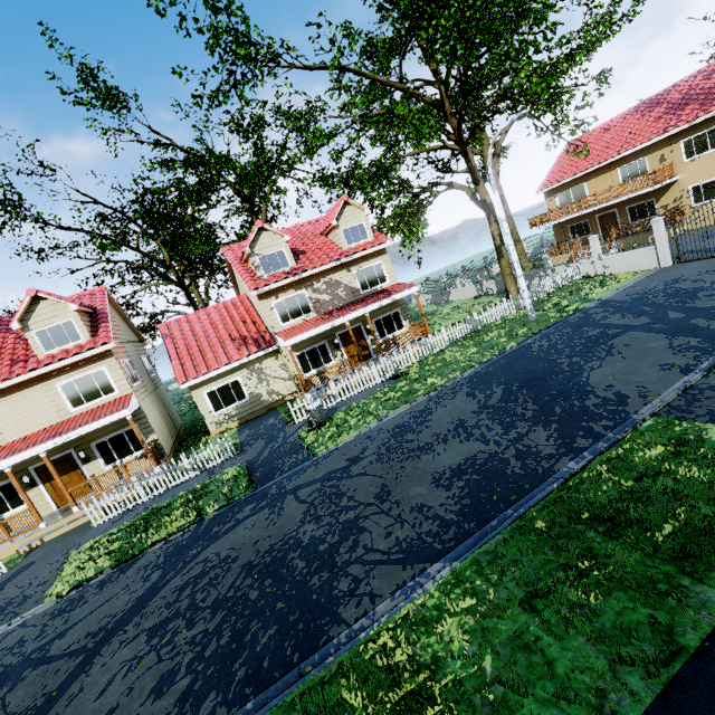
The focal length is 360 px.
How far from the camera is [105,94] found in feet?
81.4

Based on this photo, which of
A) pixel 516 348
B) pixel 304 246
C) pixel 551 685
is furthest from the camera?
pixel 304 246

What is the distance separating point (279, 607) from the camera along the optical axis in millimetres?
6590

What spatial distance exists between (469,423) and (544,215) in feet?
92.7

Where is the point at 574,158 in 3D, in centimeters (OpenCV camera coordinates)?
(1912, -1754, 3145)

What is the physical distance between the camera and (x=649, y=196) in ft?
86.7

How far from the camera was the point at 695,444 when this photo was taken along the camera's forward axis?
643 centimetres

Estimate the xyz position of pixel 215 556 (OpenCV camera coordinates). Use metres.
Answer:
(-3.55, 4.96, 8.90)

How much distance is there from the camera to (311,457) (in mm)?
12461

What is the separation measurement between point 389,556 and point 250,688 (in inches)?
113

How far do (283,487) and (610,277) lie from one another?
828 inches

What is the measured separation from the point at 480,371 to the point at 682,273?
11150 millimetres

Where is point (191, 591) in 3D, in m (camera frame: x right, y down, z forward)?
(-3.69, 5.21, 7.96)

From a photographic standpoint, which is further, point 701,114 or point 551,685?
point 701,114

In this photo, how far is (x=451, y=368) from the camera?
15469mm

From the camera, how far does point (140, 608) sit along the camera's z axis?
8.08 m

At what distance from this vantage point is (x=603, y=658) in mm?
3996

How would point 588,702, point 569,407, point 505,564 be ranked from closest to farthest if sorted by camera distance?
point 588,702 < point 505,564 < point 569,407

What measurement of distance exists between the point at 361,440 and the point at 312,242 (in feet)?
43.9

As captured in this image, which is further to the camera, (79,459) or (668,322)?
(79,459)

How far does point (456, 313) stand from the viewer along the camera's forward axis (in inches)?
1064

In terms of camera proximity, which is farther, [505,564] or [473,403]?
[473,403]

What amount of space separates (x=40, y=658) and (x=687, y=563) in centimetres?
1216
